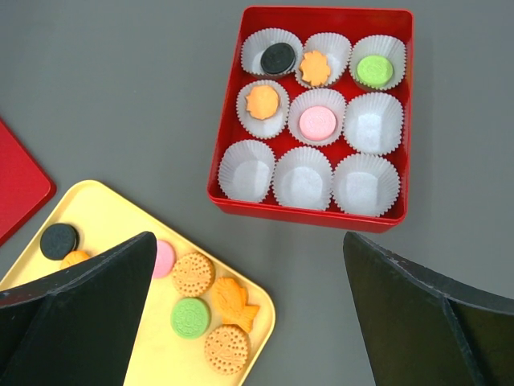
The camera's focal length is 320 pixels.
Operator: After a top-bottom mirror of this image, would the part of the red box at <356, 23> sit in the left or right half?
[A] right
[B] left
Robot: [A] right
Operator: If I put my fingers on the right side of the pink cookie at <316, 120>, from the camera's view, are they between the pink cookie at <316, 120> and the fish-shaped orange cookie at <229, 297>?
[A] yes
[B] no
Robot: [B] no
Operator: Suppose the image is cut in two down the middle and only the left piece is saved. Is the part of the yellow tray at <106, 220> in the saved piece?
[A] yes
[B] no
Robot: [A] yes
Operator: In a left-right mirrored copy of the photo, which side of the pink cookie at <316, 120> is the small ridged orange cookie at <193, 269> on, left or right?
[A] right
[B] left
Robot: [A] right
